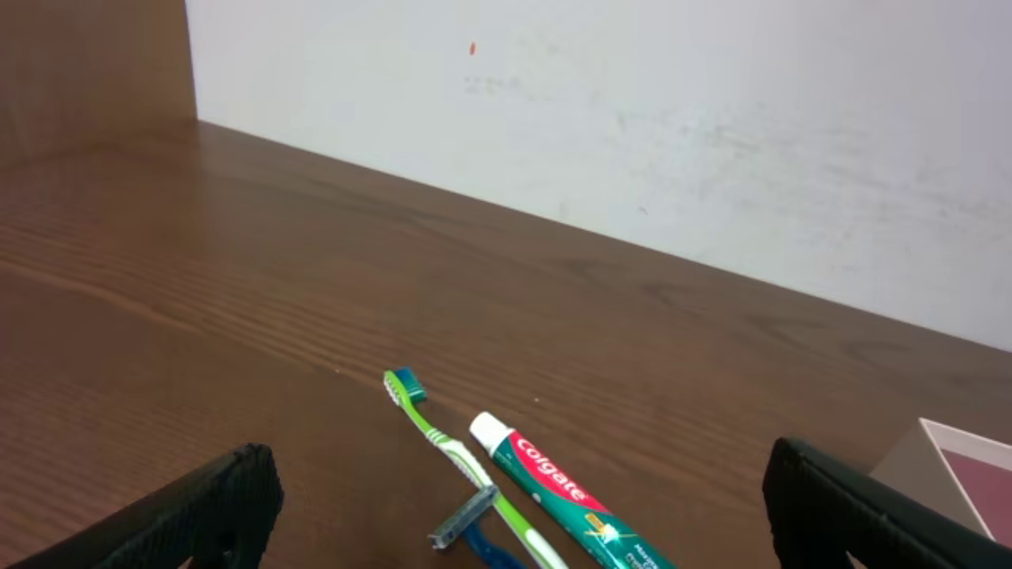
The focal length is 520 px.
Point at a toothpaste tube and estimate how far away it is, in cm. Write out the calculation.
Location: (623, 544)
Edges: (553, 517), (579, 487)
Size in pixels = sqrt((579 - 553)^2 + (517 - 487)^2) = 40 px
True size: about 2.1 cm
Depth = focal length * true size / size in pixels = 520 * 2.1 / 40 = 27.3 cm
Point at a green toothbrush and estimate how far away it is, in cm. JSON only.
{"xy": [402, 384], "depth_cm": 32.8}
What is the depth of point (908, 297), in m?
0.576
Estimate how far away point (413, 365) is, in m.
0.362
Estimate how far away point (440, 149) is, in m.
0.617
